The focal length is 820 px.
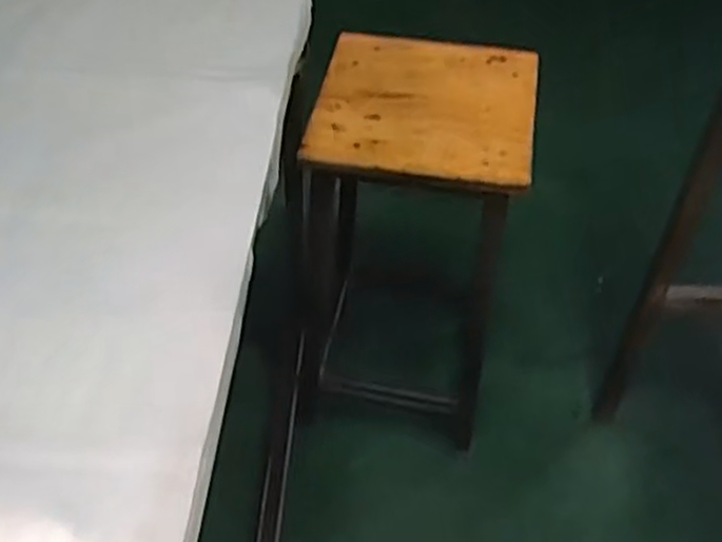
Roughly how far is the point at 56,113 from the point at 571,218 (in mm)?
1311

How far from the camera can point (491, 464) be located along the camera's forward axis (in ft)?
4.929

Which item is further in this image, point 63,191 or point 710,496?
point 710,496

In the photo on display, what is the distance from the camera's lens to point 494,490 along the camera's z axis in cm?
147.3

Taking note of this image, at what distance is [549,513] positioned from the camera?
1458 millimetres

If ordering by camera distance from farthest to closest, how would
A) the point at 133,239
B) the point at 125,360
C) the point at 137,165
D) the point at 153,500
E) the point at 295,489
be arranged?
the point at 295,489 > the point at 137,165 > the point at 133,239 > the point at 125,360 > the point at 153,500

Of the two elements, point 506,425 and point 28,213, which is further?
point 506,425

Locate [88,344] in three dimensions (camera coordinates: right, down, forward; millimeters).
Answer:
(-223, 60, 662)

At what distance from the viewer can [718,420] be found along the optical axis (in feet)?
5.231

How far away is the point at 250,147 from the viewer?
83.1 centimetres

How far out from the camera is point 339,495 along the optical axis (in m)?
1.411

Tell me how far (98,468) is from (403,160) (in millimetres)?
616

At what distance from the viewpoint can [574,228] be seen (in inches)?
75.21

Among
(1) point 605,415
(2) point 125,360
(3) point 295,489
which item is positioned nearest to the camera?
(2) point 125,360

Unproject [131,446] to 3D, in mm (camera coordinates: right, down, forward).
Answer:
(-165, 126, 583)

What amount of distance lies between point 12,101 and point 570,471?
1.105 metres

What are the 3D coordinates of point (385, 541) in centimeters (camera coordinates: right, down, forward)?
(4.1, 46.1, 140.3)

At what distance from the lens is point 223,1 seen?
0.998 meters

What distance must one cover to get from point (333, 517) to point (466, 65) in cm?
77.0

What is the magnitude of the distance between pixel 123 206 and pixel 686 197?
755 mm

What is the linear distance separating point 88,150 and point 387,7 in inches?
55.00

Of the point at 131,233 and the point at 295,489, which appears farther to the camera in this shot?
the point at 295,489

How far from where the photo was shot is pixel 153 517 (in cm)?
54.1
